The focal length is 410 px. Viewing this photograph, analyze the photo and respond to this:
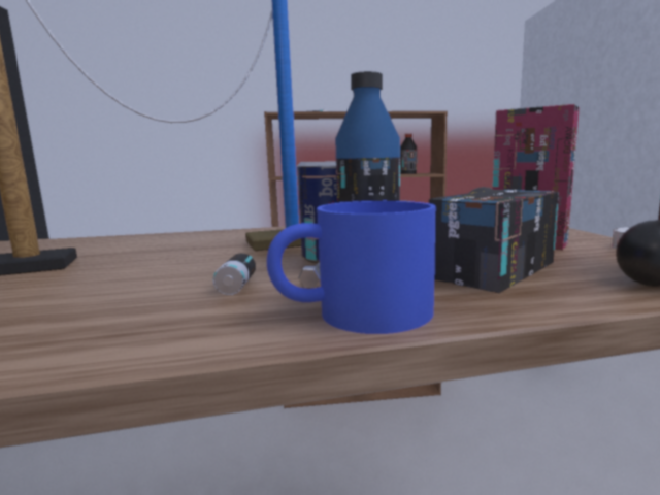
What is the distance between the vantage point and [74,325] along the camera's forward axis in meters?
0.309

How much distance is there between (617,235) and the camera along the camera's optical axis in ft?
1.531

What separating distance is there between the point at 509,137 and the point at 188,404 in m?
0.449

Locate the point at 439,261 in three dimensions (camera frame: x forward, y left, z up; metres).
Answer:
(0.367, -0.101, -0.013)

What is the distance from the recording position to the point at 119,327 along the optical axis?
30.0 centimetres

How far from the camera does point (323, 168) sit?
426mm

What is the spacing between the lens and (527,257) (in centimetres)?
36.2

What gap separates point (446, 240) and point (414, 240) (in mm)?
114

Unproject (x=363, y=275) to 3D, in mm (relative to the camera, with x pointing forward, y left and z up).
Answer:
(258, -22, -18)

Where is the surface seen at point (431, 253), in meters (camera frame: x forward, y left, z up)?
(0.273, -0.070, -0.004)

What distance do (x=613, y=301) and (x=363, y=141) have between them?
0.242 metres

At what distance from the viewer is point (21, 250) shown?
475 millimetres

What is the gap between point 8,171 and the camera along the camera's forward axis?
0.459 meters

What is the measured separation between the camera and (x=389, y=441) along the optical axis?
141.2cm

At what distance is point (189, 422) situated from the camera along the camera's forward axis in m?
1.611
